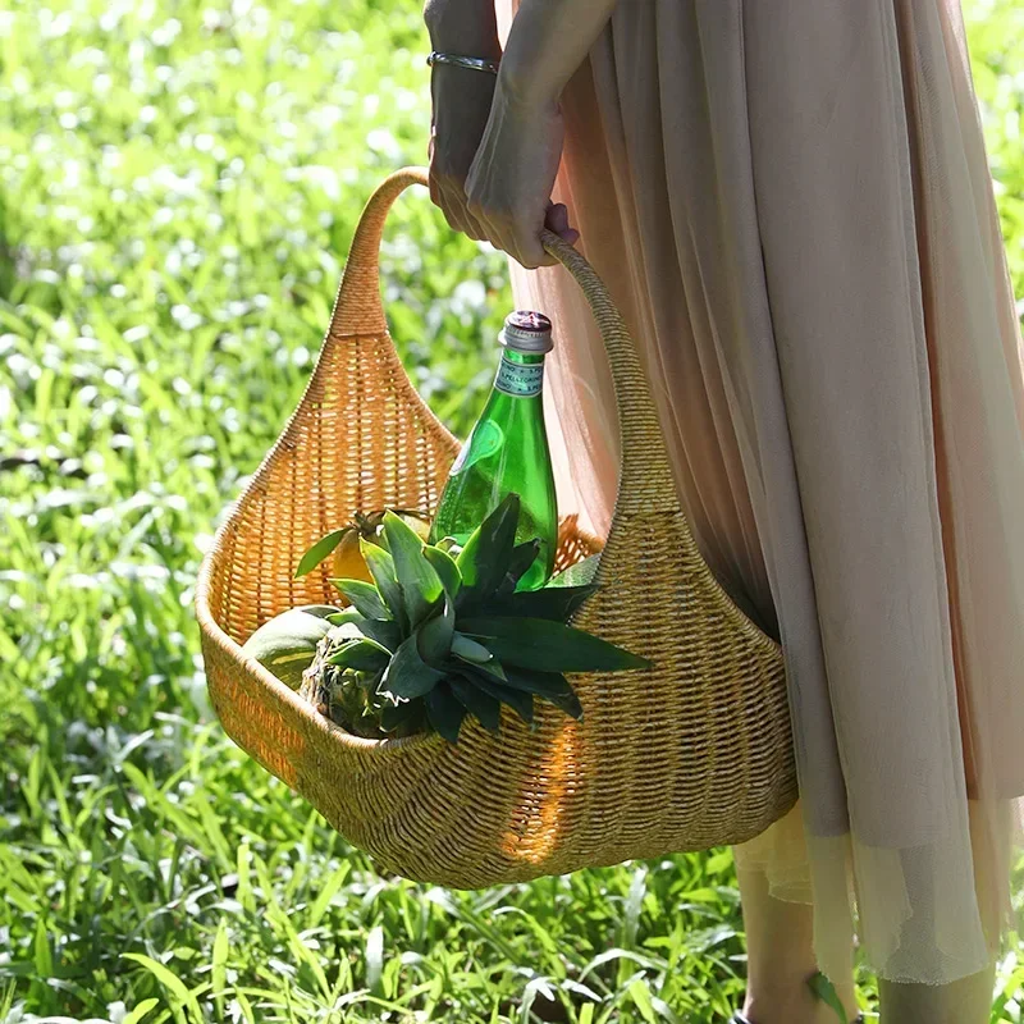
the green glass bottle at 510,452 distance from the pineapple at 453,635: 0.22 m
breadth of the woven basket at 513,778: 0.38 m
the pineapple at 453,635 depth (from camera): 1.53 m
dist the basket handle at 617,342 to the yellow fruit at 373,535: 0.38 m
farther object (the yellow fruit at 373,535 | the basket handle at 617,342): the yellow fruit
